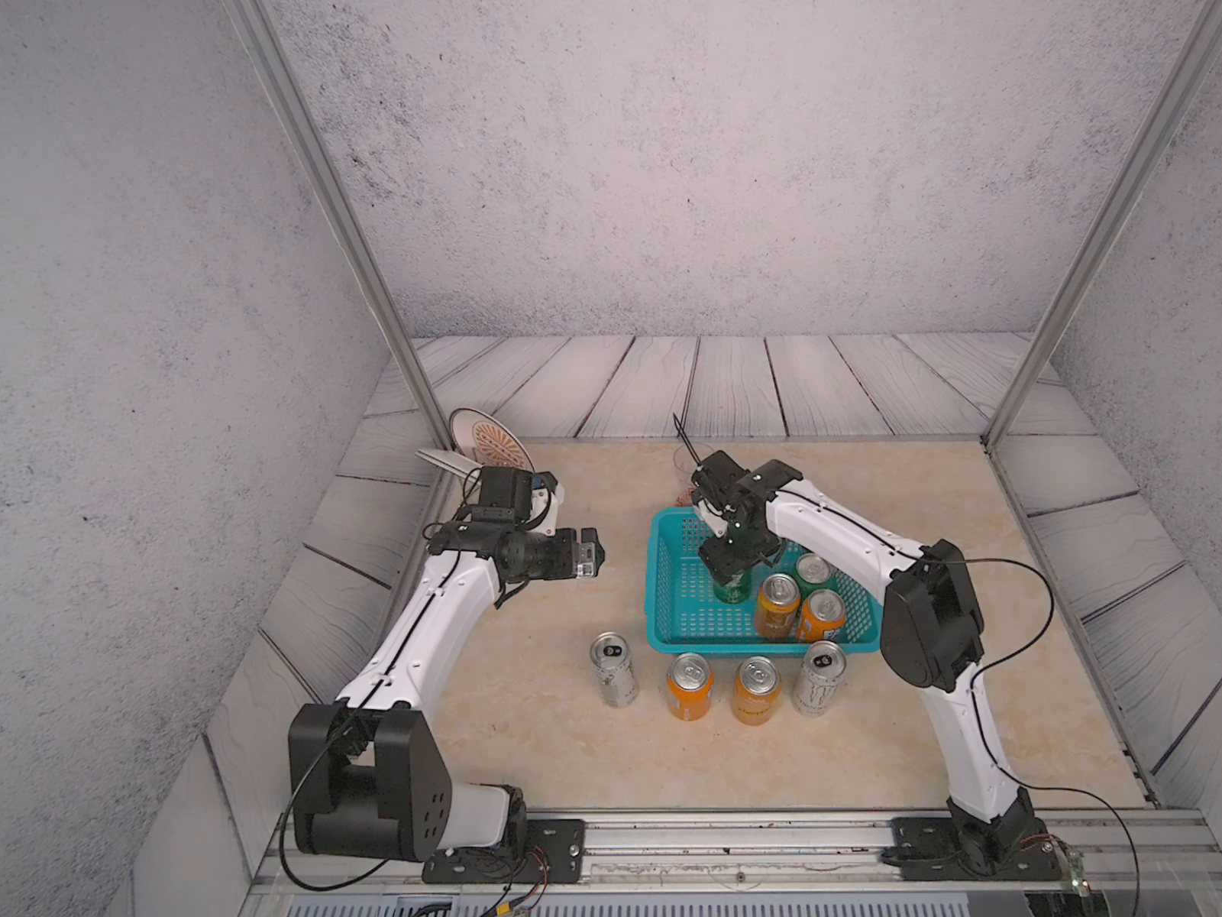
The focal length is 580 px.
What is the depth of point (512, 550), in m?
0.619
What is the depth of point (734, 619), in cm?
97.1
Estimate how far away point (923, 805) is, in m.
0.787
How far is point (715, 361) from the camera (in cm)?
111.6
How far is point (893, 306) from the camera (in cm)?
103.3
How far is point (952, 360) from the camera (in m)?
1.117
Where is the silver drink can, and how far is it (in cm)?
(610, 652), 77.8 cm
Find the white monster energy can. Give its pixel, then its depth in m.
(820, 675), 0.762 m
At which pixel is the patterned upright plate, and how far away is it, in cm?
(476, 435), 105.9 cm
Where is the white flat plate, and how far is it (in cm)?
(448, 463), 92.0 cm
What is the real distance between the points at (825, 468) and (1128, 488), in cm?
49.9
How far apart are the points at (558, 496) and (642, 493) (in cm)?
35.0
